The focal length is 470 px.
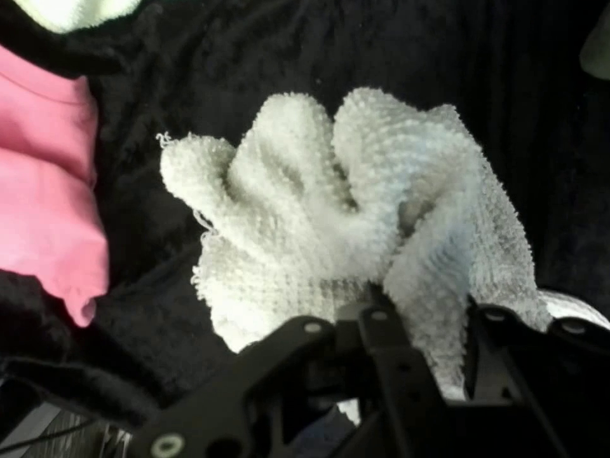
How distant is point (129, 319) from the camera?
0.332m

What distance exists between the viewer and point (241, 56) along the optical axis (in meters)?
0.239

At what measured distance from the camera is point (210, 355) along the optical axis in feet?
1.086

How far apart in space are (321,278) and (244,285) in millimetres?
27

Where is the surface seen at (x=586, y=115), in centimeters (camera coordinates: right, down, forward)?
(13.4, -5.4, 21.6)

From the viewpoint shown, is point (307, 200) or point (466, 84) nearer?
point (307, 200)

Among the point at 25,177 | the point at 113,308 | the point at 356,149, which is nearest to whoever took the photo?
the point at 356,149

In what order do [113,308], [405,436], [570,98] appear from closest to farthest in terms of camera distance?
[405,436] → [570,98] → [113,308]

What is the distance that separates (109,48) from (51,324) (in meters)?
0.193

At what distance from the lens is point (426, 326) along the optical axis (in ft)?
0.426

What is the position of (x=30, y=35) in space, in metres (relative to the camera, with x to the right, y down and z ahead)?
(-0.147, -0.104, 0.259)

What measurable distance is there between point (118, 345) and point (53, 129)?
0.164 meters

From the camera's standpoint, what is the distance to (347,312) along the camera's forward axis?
0.441ft

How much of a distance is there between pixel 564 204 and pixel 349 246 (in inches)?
6.07

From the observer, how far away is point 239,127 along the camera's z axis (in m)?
0.257

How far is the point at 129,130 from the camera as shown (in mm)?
270

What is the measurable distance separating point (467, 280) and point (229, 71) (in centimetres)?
17.1

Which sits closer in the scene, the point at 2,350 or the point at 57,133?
the point at 57,133

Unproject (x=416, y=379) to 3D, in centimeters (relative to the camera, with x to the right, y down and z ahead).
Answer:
(2.2, 3.0, 9.2)

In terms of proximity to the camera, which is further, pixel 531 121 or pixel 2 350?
pixel 2 350

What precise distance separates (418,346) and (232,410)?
0.060 meters

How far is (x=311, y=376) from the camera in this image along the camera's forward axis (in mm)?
115

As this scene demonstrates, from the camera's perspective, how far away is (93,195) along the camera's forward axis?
26.6 cm
